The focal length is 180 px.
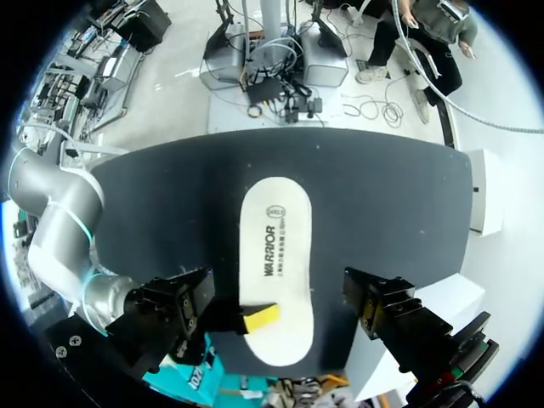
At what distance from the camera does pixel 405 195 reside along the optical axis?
11.85 inches

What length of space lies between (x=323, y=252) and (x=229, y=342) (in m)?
0.339

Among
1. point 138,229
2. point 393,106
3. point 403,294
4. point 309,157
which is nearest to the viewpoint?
point 403,294

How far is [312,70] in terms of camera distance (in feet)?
2.332

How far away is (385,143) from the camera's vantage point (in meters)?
0.292

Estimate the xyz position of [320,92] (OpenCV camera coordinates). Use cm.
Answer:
(25.9, -68.3, 87.3)

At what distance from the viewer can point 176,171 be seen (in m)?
0.313

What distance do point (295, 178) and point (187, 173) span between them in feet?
0.674

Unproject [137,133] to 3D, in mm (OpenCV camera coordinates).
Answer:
(-1124, -609, 1024)

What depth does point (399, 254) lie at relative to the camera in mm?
316

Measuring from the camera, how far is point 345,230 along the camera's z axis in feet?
1.030

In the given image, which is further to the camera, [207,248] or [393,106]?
[393,106]

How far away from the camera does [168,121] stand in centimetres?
100.6

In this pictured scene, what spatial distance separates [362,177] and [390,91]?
50.38 inches

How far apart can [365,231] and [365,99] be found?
3.692 ft

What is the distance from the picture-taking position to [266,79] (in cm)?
83.8

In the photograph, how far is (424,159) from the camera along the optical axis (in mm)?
290

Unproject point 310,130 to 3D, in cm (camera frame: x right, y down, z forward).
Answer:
(6.0, -13.9, 29.6)

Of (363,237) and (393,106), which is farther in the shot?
(393,106)

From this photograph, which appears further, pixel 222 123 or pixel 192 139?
pixel 222 123

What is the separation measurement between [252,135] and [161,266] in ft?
1.151

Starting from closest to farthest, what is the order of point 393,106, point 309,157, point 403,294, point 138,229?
point 403,294 < point 309,157 < point 138,229 < point 393,106

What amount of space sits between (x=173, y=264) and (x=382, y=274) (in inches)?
18.07
